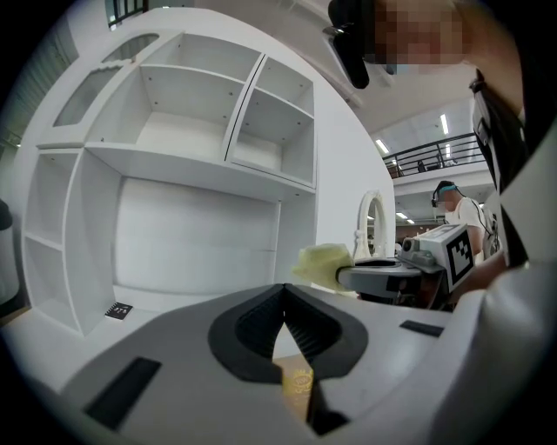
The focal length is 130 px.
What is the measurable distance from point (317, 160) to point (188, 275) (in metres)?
0.657

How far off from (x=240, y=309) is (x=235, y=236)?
19.78 inches

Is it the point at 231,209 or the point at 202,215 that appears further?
the point at 231,209

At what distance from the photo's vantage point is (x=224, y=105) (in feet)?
1.258

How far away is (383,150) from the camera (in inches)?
146.62

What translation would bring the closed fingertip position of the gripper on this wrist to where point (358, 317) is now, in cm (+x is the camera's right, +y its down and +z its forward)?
(2.9, -0.7, -6.1)

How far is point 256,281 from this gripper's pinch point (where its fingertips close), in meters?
0.523

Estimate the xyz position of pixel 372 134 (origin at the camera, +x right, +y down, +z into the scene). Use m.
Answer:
(3.124, -3.012, 3.458)

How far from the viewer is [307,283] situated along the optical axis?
406 millimetres

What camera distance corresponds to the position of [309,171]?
436mm

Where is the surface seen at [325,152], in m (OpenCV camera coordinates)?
(0.316, -0.488, 0.830)

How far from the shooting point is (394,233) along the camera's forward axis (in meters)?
1.571

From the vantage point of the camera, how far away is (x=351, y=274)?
14.2 centimetres

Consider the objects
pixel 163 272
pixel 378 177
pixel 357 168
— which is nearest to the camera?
pixel 163 272

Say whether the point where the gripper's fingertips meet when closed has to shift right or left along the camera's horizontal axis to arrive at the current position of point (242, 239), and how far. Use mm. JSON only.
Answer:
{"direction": "left", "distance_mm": 174}

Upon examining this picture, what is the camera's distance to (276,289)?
0.100 metres

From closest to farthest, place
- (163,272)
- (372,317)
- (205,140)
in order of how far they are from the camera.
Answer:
(372,317) → (163,272) → (205,140)

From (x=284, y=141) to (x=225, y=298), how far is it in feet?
2.267

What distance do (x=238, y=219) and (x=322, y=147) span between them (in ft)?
2.442

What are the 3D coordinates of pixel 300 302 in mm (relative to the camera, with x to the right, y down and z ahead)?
(14, 57, 84)

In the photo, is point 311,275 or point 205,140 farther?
point 205,140

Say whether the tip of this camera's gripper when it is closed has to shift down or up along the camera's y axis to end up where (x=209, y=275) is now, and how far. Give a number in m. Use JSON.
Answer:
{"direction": "down", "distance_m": 0.164}

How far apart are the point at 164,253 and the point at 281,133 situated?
71.2 cm

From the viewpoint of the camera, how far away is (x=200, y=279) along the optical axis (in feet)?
1.497

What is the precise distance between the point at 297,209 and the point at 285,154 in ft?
1.021

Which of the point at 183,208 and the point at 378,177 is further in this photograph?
the point at 378,177

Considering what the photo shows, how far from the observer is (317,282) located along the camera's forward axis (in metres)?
0.166
